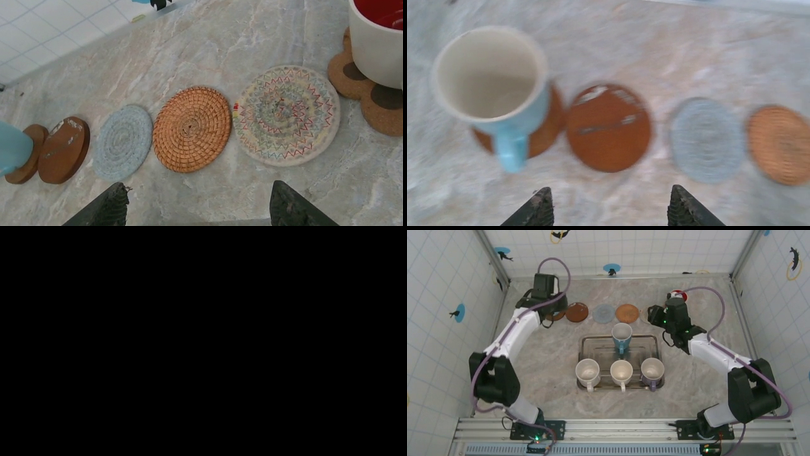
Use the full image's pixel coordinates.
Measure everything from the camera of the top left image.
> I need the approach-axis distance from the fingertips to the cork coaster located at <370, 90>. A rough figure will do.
14 cm
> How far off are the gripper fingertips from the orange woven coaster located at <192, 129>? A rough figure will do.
21 cm
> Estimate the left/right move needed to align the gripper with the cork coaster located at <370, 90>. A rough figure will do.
15 cm right
